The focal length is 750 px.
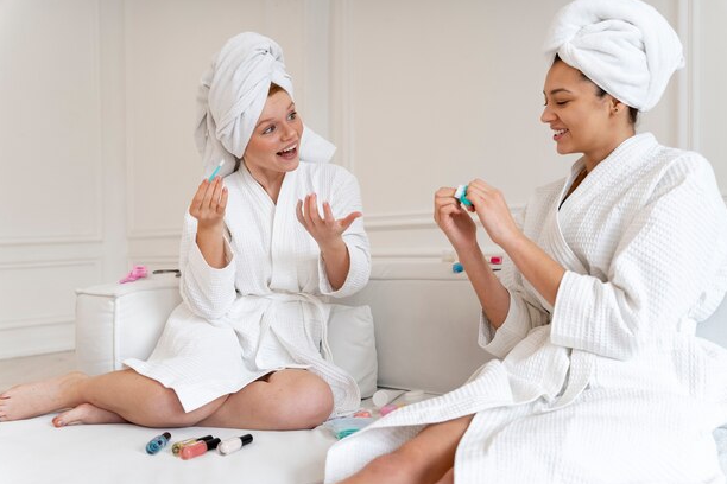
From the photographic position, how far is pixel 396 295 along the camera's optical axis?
191cm

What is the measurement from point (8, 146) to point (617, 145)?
11.0 ft

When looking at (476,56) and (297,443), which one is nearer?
(297,443)

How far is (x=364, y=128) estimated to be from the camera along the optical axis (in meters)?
3.34

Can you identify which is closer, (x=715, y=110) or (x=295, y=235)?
(x=295, y=235)

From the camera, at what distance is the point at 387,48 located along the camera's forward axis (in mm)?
3245

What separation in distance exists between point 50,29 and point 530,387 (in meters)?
3.69

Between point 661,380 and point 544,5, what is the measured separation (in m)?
1.89

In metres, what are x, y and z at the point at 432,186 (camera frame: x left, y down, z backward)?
(-0.29, -0.23, -3.10)

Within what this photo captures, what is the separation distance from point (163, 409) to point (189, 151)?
107 inches

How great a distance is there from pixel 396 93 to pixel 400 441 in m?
2.25

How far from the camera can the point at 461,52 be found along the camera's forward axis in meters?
2.98

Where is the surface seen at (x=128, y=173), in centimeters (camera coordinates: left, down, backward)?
(135, -39, -431)

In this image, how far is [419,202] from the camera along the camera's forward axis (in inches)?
124

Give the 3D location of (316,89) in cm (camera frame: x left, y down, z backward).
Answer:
(22, -70, -343)

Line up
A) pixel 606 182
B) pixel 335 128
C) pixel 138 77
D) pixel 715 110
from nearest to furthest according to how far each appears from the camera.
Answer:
pixel 606 182
pixel 715 110
pixel 335 128
pixel 138 77

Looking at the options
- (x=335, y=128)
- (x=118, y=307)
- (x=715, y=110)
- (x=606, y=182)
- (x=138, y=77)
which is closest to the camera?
(x=606, y=182)

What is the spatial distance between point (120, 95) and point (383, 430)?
11.9ft

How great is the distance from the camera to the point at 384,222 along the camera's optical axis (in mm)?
3242

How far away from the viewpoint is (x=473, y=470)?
40.0 inches

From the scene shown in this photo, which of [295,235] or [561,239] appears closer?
[561,239]

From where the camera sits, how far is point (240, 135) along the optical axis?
179 cm

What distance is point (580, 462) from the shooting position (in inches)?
40.3
